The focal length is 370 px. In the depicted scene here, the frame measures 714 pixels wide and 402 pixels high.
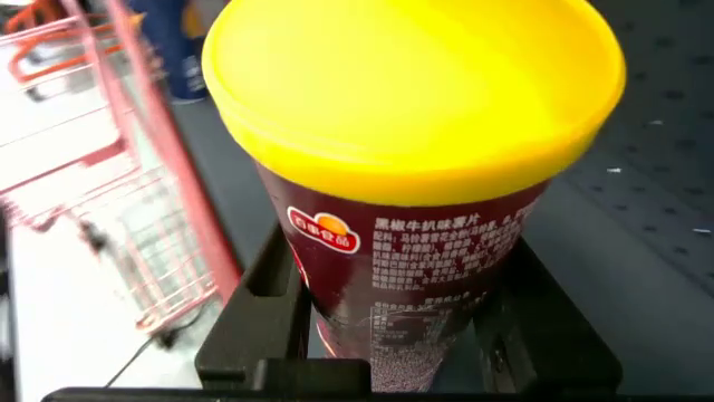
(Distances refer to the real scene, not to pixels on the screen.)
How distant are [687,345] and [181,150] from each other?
1.416 feet

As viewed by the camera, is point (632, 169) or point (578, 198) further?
point (578, 198)

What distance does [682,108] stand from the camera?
0.249 m

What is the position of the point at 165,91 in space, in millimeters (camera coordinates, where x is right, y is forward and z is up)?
(-217, 408, 123)

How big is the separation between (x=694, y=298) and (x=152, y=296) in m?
1.313

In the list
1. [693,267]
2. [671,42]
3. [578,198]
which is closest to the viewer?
[671,42]

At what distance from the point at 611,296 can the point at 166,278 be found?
4.201 ft

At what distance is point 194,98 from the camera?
404mm

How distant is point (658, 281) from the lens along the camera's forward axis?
0.278 meters

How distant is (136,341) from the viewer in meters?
1.102

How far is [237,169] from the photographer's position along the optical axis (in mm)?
341

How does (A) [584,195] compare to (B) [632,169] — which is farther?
(A) [584,195]

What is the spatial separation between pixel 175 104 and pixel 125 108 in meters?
0.453

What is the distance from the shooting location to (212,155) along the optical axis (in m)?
0.350

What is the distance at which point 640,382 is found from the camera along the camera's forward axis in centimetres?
23.7

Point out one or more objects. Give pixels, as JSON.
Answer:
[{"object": "red cart", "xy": [99, 190]}]

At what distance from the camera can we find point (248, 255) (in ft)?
0.931

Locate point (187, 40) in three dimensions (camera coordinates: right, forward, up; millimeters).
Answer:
(-171, 363, 160)
